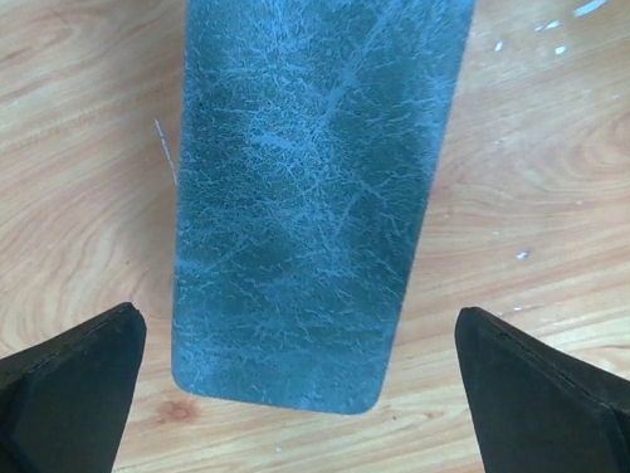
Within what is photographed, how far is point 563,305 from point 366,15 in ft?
0.426

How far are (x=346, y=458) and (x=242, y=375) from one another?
0.284ft

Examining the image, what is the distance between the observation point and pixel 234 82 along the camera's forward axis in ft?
0.423

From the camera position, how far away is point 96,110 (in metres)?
0.165

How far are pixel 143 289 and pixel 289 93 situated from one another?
9.7cm

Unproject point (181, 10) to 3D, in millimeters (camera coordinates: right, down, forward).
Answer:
(-38, -64, 155)

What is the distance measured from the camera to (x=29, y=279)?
18.8cm

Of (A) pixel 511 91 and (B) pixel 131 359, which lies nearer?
(B) pixel 131 359

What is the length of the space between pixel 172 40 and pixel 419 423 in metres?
0.167

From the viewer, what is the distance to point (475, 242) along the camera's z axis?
0.610 feet

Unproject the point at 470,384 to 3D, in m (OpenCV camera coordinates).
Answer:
(0.040, 0.038, 0.138)

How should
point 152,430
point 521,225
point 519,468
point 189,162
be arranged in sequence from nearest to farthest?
point 519,468, point 189,162, point 521,225, point 152,430

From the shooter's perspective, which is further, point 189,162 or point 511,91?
point 511,91

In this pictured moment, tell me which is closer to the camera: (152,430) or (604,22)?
(604,22)

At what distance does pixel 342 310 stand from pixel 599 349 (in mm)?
113

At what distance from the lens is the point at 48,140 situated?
16.9cm

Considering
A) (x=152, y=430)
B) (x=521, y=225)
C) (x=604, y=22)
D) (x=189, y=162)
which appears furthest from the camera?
(x=152, y=430)

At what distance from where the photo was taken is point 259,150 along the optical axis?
0.136 meters

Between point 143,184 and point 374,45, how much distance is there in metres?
0.089

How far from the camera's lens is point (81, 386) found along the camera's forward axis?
0.350 ft

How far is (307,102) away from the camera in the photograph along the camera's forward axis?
13.1 centimetres

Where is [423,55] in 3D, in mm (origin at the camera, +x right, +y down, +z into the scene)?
(25, -42, 128)

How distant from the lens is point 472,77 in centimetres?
16.4
